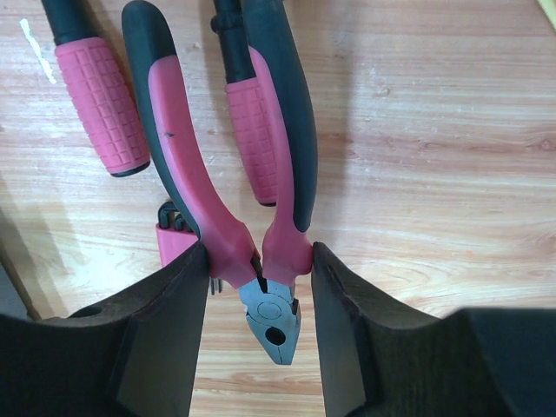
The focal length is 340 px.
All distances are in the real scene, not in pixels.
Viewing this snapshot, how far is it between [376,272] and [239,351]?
11.1 centimetres

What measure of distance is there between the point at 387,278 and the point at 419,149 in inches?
3.10

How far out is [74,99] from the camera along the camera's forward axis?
0.444 ft

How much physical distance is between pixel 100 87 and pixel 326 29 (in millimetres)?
93

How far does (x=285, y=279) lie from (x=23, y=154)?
14.7 cm

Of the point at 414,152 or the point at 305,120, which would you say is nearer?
the point at 305,120

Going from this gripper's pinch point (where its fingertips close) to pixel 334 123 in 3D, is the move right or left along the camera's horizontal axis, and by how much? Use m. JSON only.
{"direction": "right", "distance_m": 0.033}

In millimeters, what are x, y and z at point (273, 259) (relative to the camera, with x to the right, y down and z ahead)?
(-1, 20, 130)

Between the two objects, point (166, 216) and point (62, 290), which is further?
point (62, 290)

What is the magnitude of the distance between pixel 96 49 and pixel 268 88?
7.7 cm

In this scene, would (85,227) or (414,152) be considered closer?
(414,152)

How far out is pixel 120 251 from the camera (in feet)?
0.65

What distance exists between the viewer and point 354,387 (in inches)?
2.75

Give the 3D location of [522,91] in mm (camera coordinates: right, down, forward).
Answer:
(106, -49, 144)

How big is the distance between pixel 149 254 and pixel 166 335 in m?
0.12

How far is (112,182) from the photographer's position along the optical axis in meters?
0.17

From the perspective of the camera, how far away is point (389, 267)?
19.3 cm

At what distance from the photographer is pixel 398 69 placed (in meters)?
0.14

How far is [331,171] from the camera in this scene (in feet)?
0.55

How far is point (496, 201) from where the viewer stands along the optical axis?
0.556 ft

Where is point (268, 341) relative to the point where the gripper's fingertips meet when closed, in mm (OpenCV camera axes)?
(3, 43, 7)

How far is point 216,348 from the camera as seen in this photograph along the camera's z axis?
234 millimetres

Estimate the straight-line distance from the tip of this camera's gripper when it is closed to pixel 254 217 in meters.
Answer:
0.04

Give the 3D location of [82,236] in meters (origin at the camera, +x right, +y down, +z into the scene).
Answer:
(-0.111, 0.017, 0.193)

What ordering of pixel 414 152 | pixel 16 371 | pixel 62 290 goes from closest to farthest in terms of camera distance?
pixel 16 371 → pixel 414 152 → pixel 62 290

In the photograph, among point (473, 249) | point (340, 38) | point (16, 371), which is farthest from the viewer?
point (473, 249)

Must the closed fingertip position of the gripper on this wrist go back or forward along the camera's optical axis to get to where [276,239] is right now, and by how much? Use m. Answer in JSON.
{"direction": "back", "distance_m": 0.023}
